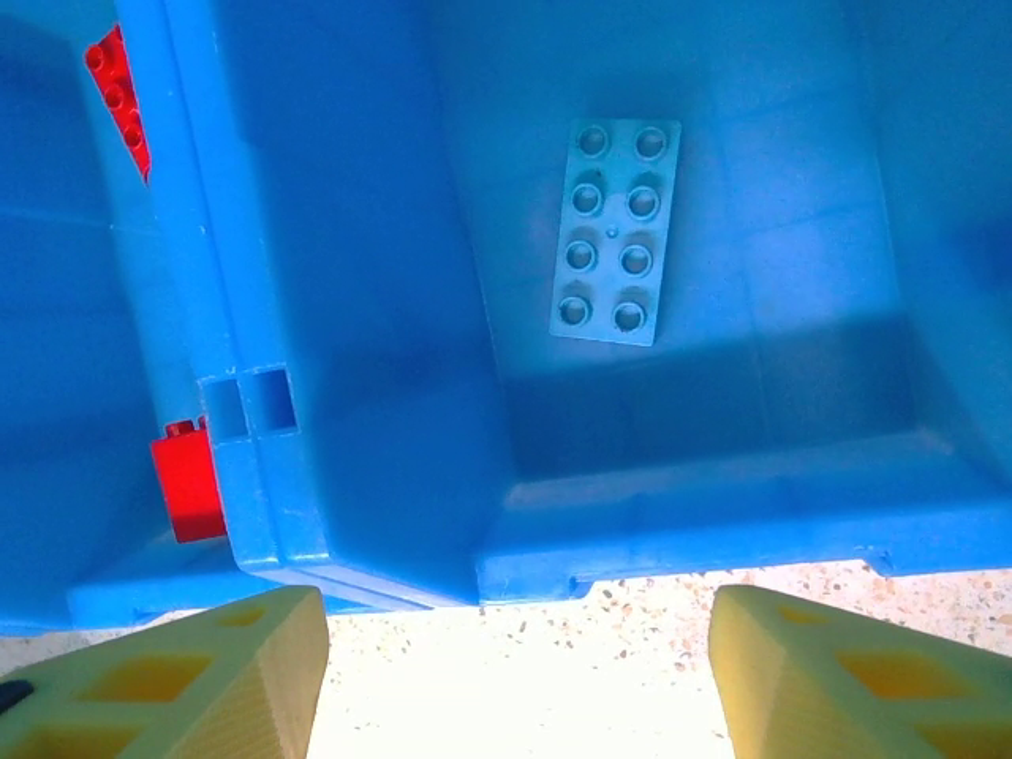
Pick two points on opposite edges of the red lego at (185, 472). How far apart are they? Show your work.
Actual size ≈ 4.3 cm
Edges: (176, 422), (198, 540)
Apparent size = √((198 − 176)² + (540 − 422)²) = 120 px
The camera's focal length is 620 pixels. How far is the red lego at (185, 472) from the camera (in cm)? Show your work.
Depth = focal length × actual size ÷ apparent size = 620 × 4.3 ÷ 120 = 22.2 cm
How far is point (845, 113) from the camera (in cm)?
17.7
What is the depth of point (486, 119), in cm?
20.7
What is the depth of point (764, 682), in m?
0.076
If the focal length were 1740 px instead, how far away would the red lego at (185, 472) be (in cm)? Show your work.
Depth = focal length × actual size ÷ apparent size = 1740 × 4.3 ÷ 120 = 62.4 cm
